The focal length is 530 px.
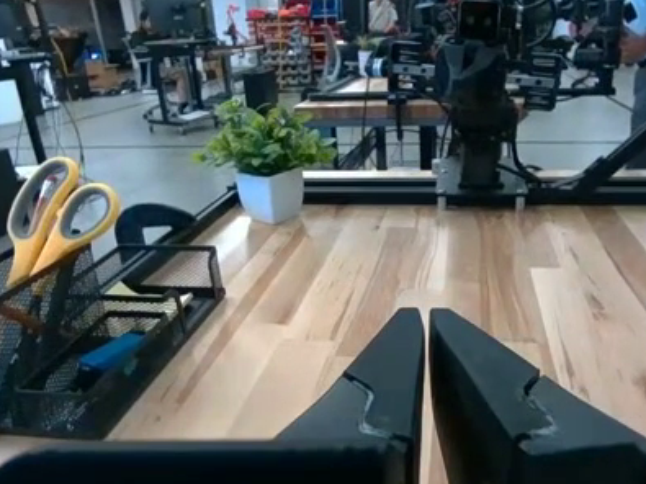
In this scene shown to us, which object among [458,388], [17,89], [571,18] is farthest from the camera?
[17,89]

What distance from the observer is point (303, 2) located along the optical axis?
14.380ft

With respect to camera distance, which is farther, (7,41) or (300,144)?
(7,41)

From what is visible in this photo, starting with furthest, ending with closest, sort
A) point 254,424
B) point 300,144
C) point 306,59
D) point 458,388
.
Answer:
point 306,59, point 300,144, point 254,424, point 458,388

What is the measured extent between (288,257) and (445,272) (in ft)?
0.60

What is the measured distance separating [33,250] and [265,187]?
33.5 cm

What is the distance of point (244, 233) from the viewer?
70.8 centimetres

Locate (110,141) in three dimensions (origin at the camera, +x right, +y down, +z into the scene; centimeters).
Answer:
(-184.3, -88.4, 489.0)

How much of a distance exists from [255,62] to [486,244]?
4.62 m

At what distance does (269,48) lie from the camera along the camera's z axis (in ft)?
15.11

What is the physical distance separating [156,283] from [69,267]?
176 millimetres

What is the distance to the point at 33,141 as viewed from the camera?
393.6 cm

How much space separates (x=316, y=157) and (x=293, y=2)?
4.17 meters

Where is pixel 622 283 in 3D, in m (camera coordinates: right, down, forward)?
(0.292, 0.041, 0.486)

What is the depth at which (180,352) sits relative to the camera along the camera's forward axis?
45.5cm

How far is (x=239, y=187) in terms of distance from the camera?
73.1cm

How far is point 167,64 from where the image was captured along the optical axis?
5029mm

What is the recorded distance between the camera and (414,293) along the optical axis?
510 mm

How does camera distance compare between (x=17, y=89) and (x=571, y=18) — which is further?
(x=17, y=89)

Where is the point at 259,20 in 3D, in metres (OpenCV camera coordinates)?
(-0.522, -1.866, 4.545)

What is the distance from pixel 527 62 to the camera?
544 mm

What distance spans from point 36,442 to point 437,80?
56.8cm

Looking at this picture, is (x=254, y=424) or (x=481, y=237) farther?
(x=481, y=237)
